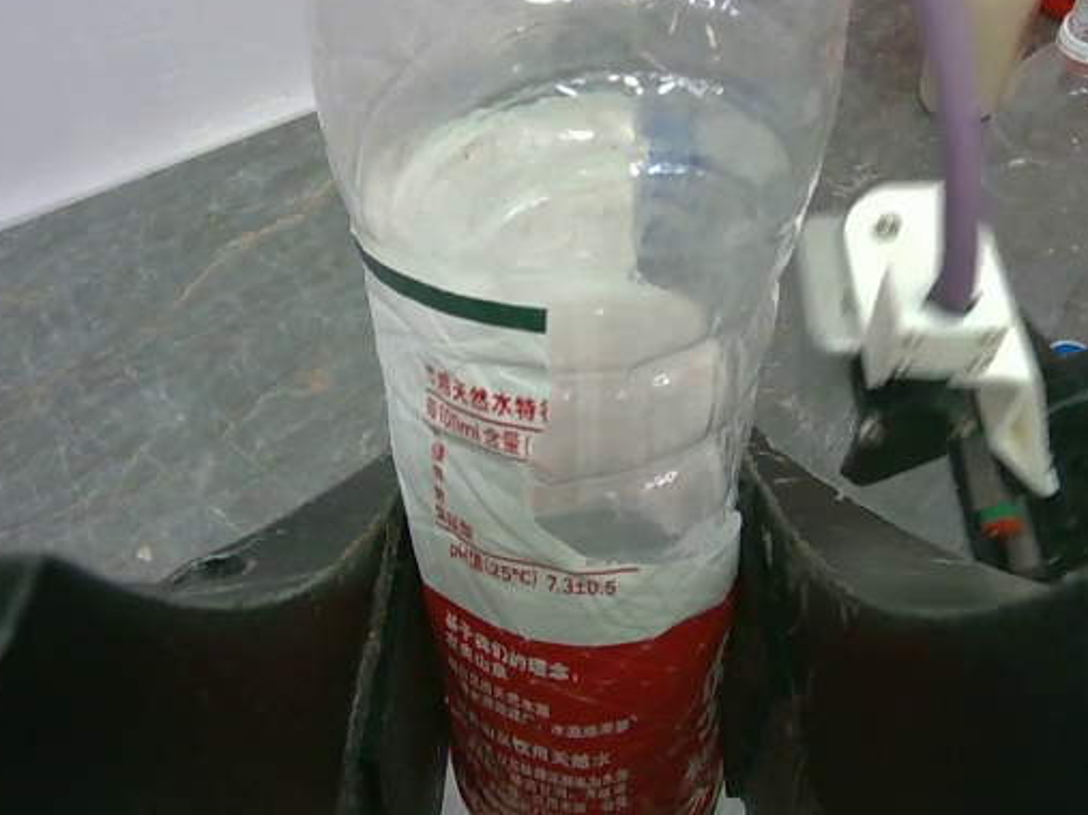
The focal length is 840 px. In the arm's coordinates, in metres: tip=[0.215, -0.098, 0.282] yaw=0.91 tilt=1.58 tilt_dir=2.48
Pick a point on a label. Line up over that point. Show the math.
Label: pixel (582, 665)
Where the gripper would land: (665, 769)
Error right in the picture ≈ 0.004 m
Error up in the picture ≈ -0.054 m, after correcting for the viewing angle (in raw pixels, the point is above the landing spot)
Picture right, in the arm's axes = (cos(yaw), sin(yaw)) = (cos(0.91), sin(0.91)) = (0.614, 0.790)
Picture up, in the arm's axes = (-sin(yaw), cos(yaw)) = (-0.790, 0.614)
Move = error right × picture right + error up × picture up = 0.004 × (0.614, 0.790) + (-0.054) × (-0.790, 0.614) = (0.045, -0.030) m
Goal = tip + move = (0.215, -0.098) + (0.045, -0.030) = (0.260, -0.128) m
Length of the move = √(0.045² + (-0.030)²) = 0.054 m
Lined up before the move (within 0.02 m)? 0.054 ≥ 0.02, so no
